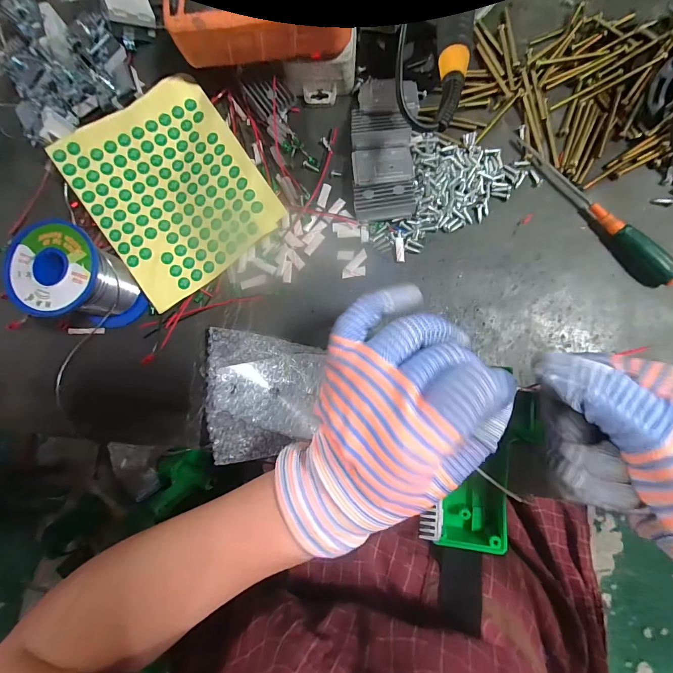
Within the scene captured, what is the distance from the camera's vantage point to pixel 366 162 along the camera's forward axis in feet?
0.862

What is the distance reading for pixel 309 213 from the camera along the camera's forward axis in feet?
0.892

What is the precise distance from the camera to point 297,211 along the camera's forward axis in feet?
0.902

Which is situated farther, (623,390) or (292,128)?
(292,128)

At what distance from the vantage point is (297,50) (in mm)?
246

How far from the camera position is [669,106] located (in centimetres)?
24.9

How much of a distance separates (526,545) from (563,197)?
0.340 metres

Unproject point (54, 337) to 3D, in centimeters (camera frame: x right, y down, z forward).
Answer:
(-24.3, 0.1, 29.4)

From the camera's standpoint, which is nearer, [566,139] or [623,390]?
[623,390]

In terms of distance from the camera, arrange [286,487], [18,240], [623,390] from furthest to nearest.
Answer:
[18,240] > [286,487] > [623,390]

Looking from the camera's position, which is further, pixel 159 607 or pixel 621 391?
pixel 159 607

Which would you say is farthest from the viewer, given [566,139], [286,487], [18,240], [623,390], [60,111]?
[60,111]

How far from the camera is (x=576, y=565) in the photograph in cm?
36.0

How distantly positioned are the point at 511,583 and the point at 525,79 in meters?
0.414

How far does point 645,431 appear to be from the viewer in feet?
0.435

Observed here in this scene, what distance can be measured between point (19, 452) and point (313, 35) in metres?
1.508

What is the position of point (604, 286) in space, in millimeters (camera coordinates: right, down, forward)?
(198, -37, 253)

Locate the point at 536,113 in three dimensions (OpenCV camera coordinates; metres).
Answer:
(0.156, -0.173, 0.266)

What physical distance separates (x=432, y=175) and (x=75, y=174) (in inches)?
11.05

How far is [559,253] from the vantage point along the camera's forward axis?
0.258 m

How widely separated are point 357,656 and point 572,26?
473 millimetres

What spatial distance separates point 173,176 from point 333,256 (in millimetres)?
148

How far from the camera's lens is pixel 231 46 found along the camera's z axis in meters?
0.246
